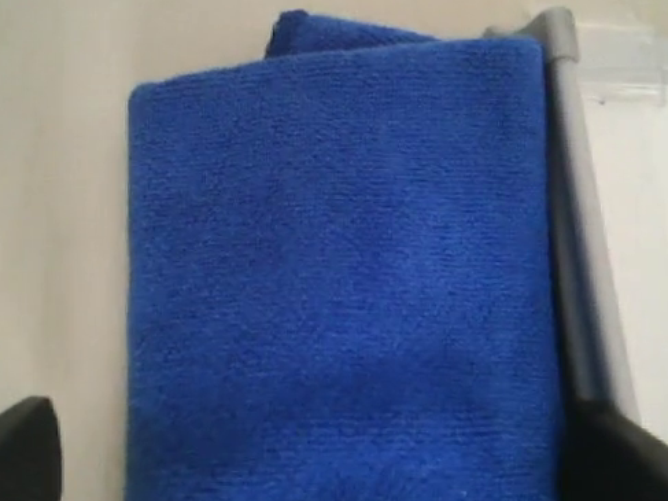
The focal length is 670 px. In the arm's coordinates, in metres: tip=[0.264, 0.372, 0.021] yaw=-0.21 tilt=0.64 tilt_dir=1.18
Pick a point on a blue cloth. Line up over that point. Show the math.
Blue cloth: pixel (346, 411)
Where the gripper would land: (335, 456)
Offset right in the picture ≈ 0.000 m
Offset up in the picture ≈ 0.007 m
Picture right, in the arm's axes = (cos(yaw), sin(yaw)) = (cos(-0.21), sin(-0.21)) = (0.978, -0.208)
Picture up, in the arm's axes = (-sin(yaw), cos(yaw)) = (0.208, 0.978)
Move = offset right × picture right + offset up × picture up = 0.000 × (0.978, -0.208) + 0.007 × (0.208, 0.978) = (0.001, 0.007) m
Target = tip + move = (0.264, 0.372) + (0.001, 0.007) = (0.265, 0.379) m
Length of the move = √(0.001² + 0.007²) = 0.007 m
Already lined up (within 0.02 m)? 0.007 < 0.02, so yes
